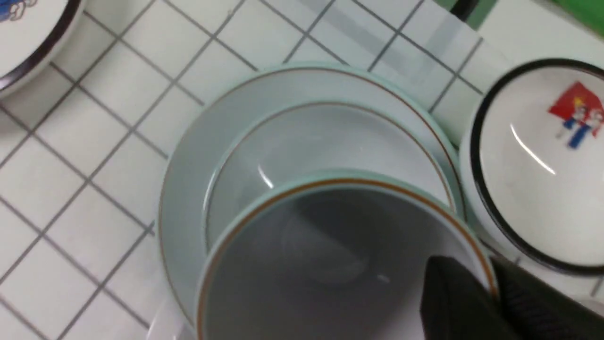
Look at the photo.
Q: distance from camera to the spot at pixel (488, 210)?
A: 22.4 cm
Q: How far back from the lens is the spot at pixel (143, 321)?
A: 25.0 cm
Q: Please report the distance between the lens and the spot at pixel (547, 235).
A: 23.5 cm
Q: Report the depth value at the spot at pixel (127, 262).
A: 25.6 cm
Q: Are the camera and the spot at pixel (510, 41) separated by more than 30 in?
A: No
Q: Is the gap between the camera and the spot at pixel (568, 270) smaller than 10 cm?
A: No
